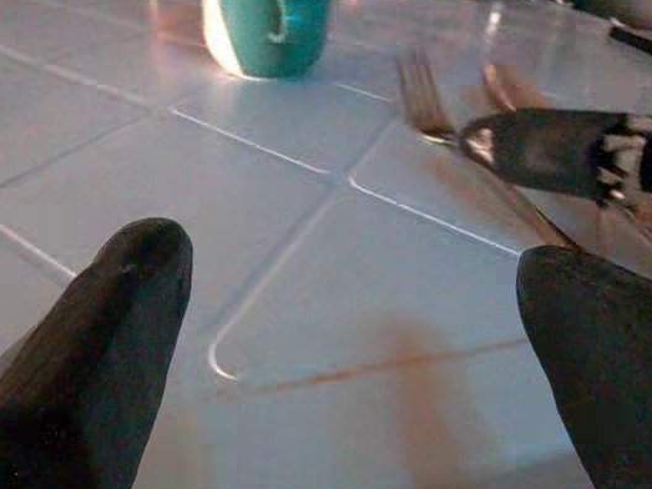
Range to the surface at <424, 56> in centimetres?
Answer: Around 37.5 centimetres.
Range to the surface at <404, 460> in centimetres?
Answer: Around 11.9 centimetres.
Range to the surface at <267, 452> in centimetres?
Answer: Around 11.6 centimetres.
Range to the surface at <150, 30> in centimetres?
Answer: Around 37.0 centimetres.
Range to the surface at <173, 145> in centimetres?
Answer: Around 22.6 centimetres.
